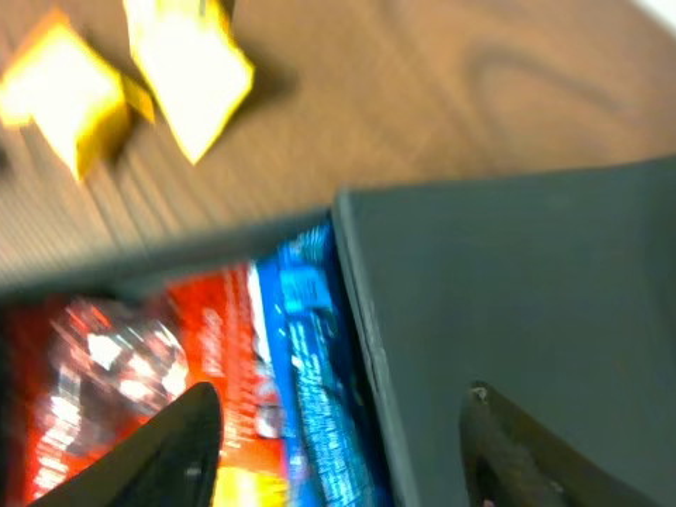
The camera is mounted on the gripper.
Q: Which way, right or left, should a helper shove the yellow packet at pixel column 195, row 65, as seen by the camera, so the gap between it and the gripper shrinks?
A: Right.
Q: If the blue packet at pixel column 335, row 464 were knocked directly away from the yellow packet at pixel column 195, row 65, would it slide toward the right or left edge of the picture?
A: Right.
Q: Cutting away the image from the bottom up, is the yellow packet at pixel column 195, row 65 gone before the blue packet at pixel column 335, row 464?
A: No.
